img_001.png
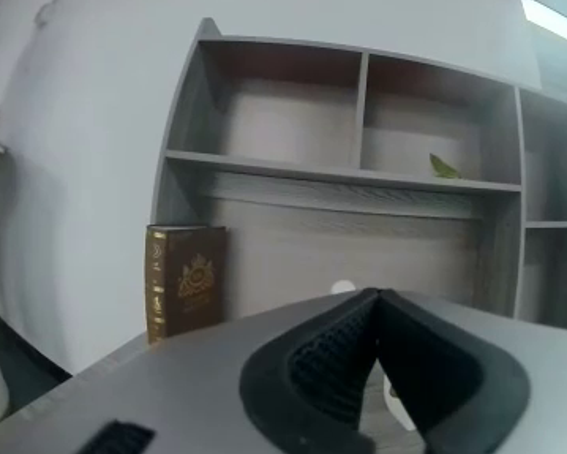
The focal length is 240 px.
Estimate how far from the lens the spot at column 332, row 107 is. 17.7 inches.
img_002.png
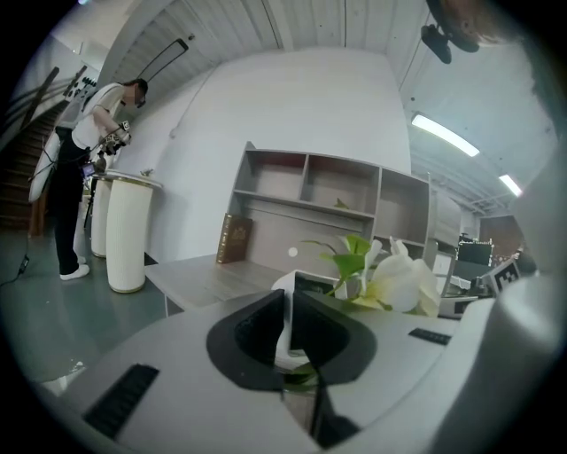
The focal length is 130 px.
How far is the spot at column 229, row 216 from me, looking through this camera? 21.6 inches.
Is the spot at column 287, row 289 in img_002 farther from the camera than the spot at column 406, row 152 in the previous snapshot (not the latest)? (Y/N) N.
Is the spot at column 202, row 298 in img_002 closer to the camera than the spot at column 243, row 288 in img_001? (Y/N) Y.
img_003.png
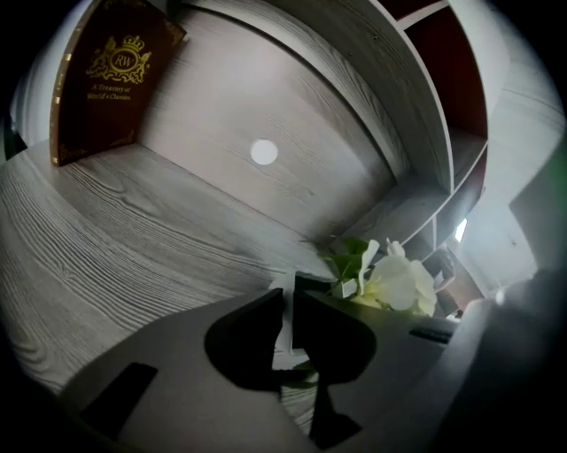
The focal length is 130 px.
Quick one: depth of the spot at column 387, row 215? 11.0 inches.
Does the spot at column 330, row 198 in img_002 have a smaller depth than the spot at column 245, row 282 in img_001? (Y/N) N.
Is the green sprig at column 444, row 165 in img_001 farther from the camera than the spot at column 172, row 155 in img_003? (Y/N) Y.
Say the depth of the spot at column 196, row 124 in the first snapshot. 17.4 inches.
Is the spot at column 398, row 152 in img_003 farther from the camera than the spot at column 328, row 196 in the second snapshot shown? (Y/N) N.
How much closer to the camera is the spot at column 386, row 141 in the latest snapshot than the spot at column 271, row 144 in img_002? 19.8 inches.
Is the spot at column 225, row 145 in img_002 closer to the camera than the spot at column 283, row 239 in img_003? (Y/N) N.
